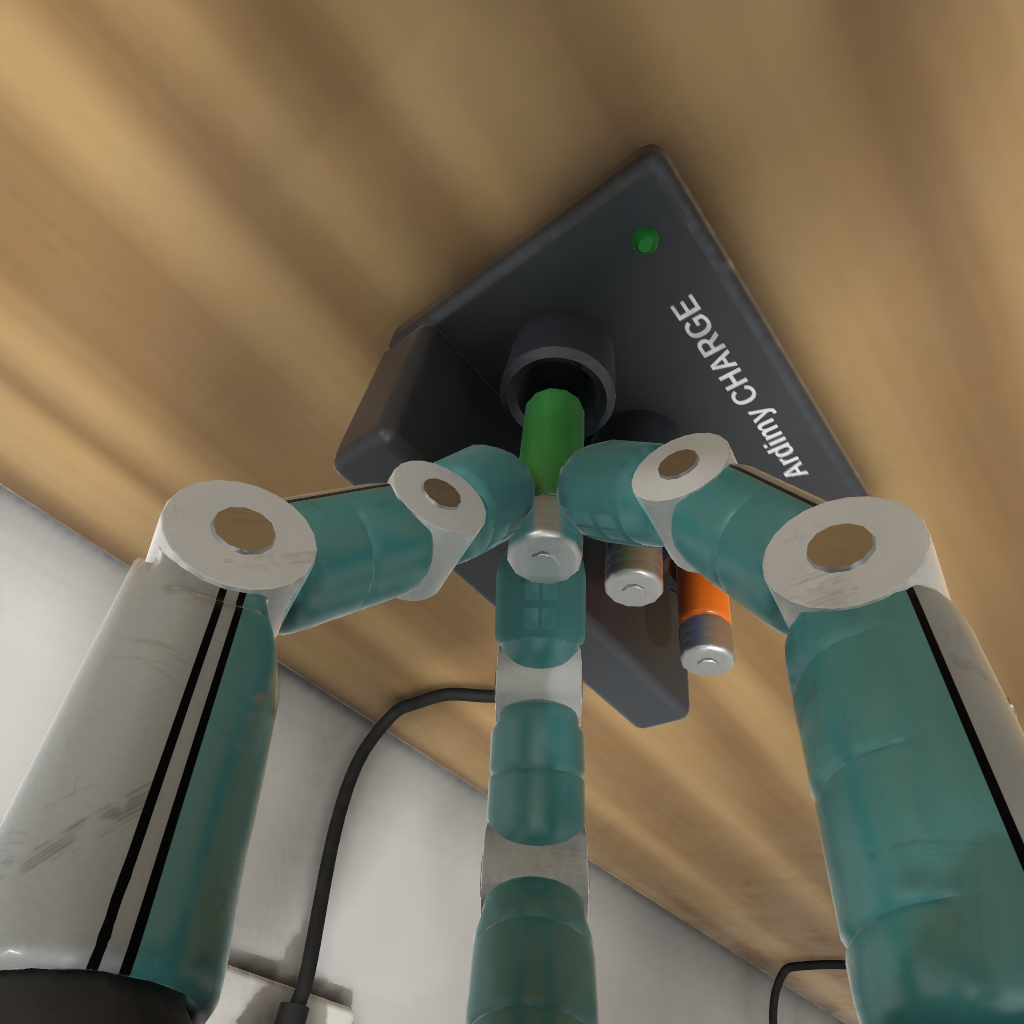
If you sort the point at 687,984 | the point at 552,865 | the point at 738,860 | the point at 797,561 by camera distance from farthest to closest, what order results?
the point at 687,984 > the point at 738,860 > the point at 552,865 > the point at 797,561

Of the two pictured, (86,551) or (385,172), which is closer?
(385,172)

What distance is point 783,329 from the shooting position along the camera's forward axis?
18.0 cm

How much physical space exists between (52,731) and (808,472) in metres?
0.186

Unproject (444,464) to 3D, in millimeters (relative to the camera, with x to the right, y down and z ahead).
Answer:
(-11, -8, 116)

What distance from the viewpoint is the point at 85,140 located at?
0.169m

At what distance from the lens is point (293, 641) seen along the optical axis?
31.8 centimetres

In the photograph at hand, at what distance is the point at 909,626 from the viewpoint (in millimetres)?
67

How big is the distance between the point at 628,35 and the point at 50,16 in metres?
0.125

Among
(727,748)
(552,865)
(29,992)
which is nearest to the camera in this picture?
(29,992)

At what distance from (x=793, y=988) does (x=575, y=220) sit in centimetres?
70.4

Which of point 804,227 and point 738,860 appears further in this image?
point 738,860

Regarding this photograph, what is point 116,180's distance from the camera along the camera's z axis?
0.175m

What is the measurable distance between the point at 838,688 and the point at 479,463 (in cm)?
6.9

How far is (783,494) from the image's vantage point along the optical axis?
91 millimetres

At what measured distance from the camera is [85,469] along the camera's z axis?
0.833ft

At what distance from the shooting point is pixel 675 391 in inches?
7.22

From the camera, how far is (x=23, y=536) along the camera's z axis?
0.883 feet

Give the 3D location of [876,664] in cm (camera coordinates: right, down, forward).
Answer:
(3.4, 1.4, 6.4)

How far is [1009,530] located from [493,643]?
0.189 m

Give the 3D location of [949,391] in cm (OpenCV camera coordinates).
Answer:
(11.7, -3.2, 18.6)

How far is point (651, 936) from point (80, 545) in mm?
444

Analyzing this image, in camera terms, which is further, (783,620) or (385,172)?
(385,172)
